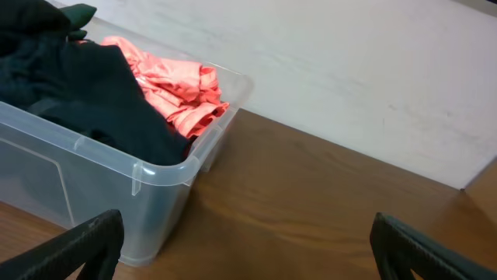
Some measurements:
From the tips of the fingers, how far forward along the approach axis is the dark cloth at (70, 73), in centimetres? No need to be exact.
18 cm ahead.
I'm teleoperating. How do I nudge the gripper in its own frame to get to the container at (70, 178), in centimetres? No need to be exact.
Move the gripper 14 cm left, 4 cm down and 9 cm forward.
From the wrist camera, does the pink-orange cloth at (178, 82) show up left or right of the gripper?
Easy: left.
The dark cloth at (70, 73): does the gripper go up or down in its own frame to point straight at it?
You'd move up.
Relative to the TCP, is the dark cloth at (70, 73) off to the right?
No
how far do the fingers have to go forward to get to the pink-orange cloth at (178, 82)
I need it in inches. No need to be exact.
About 10 in, forward only.
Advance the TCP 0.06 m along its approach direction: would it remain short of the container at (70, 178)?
Yes
